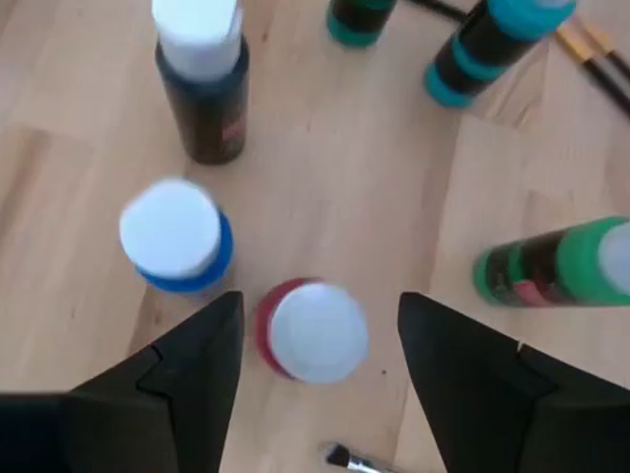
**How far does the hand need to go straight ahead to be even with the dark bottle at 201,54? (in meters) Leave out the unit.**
0.043

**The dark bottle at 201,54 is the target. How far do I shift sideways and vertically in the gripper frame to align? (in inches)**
1.4 to the left, then 2.5 up

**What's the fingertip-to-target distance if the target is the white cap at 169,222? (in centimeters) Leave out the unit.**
4.6

